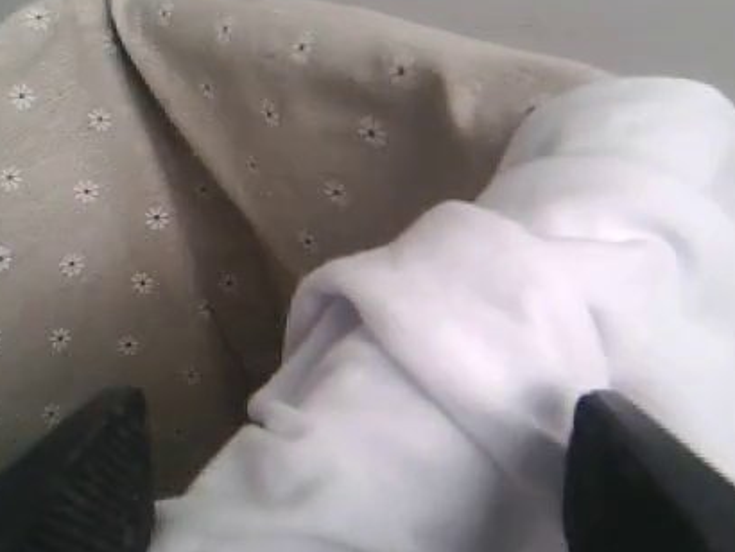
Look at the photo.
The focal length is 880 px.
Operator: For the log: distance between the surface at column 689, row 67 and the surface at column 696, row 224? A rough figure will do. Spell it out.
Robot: thirty-five centimetres
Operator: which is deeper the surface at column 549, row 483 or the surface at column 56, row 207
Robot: the surface at column 56, row 207
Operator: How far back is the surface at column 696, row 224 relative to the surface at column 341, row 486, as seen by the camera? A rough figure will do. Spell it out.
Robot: four centimetres
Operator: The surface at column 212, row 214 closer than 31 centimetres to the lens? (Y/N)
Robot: N
